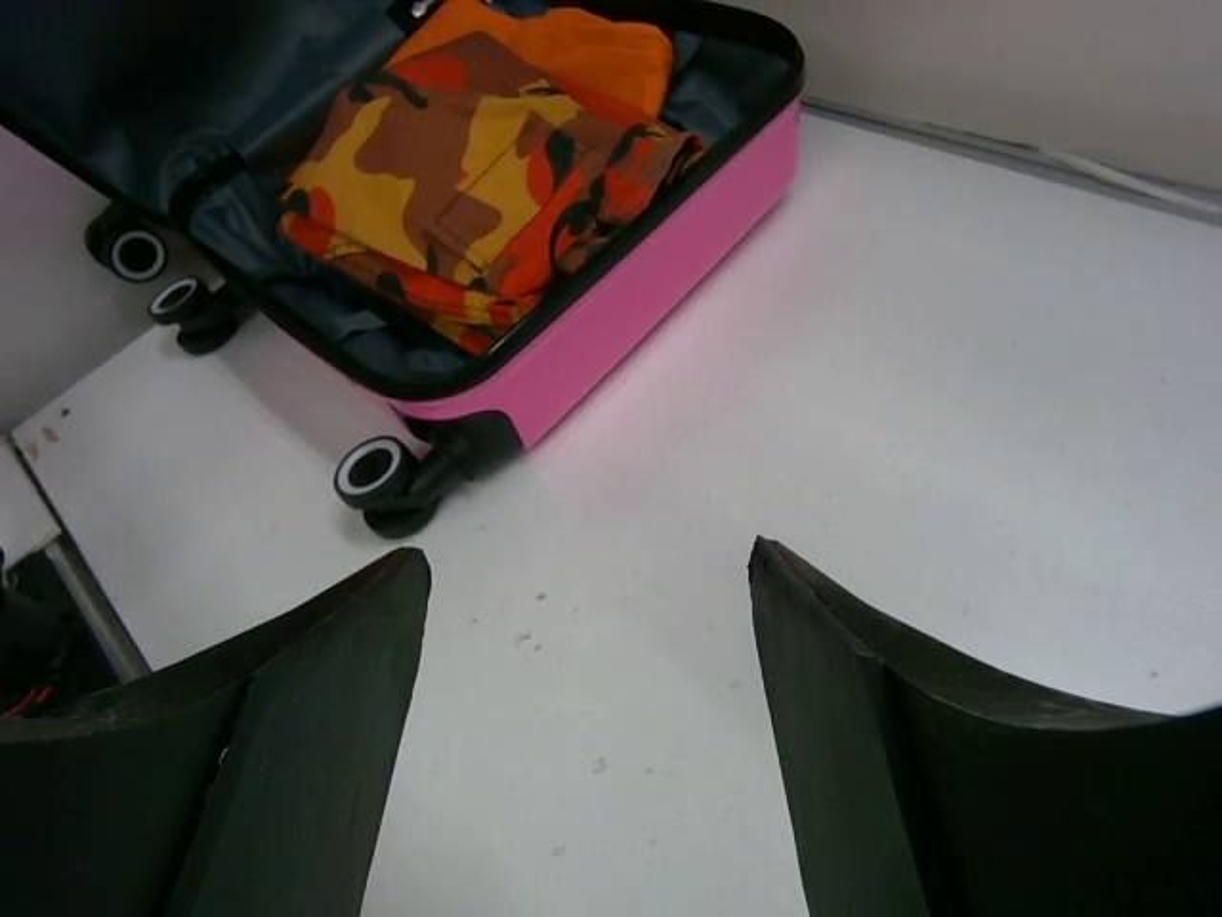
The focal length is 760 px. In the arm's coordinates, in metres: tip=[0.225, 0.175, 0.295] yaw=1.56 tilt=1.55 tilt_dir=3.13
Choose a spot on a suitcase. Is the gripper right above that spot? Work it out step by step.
Suitcase: at (611, 306)
Spot straight below the gripper: (729, 857)
Gap right in the image ≈ -0.035 m
Gap up in the image ≈ 0.305 m
Image right, in the arm's axes = (cos(yaw), sin(yaw)) = (cos(1.56), sin(1.56)) = (0.011, 1.000)
Image up, in the arm's axes = (-sin(yaw), cos(yaw)) = (-1.000, 0.011)
Move = gap right * image right + gap up * image up = -0.035 * (0.011, 1.000) + 0.305 * (-1.000, 0.011) = (-0.305, -0.032) m
New position = tip + move = (0.225, 0.175) + (-0.305, -0.032) = (-0.080, 0.143) m
Length of the move = sqrt((-0.305)^2 + (-0.032)^2) = 0.307 m
Lined up (within 0.02 m)? 0.307 >= 0.02, so no
